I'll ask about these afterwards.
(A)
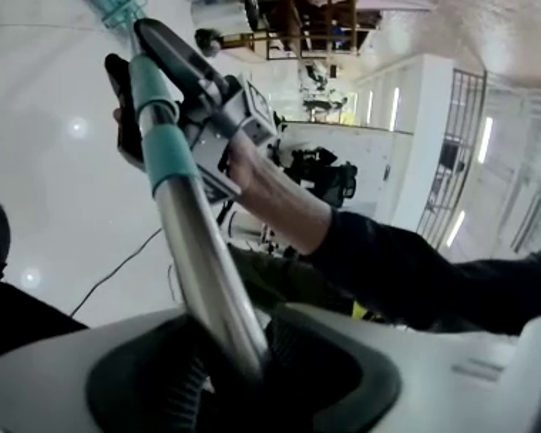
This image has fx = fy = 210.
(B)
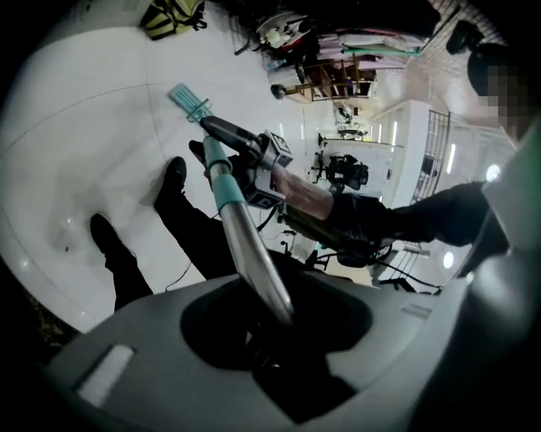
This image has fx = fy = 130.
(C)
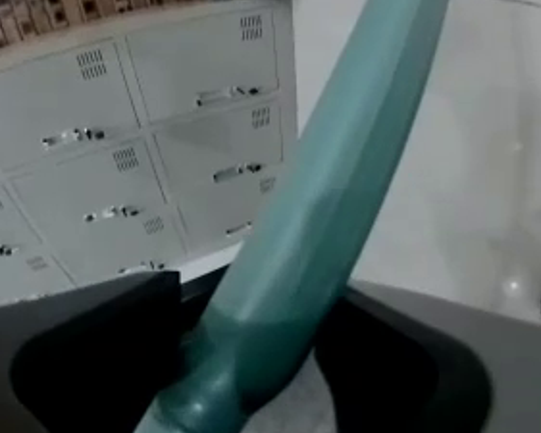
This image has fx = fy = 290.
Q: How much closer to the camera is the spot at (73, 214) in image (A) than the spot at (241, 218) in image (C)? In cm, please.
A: 67
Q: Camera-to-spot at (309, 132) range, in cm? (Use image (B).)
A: 191
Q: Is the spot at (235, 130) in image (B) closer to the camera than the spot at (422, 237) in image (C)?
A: Yes
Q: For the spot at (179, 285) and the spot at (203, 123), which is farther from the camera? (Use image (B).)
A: spot at (179, 285)
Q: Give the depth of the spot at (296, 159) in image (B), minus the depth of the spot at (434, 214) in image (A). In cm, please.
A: -253
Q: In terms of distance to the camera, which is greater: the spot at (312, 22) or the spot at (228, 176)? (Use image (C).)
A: spot at (228, 176)
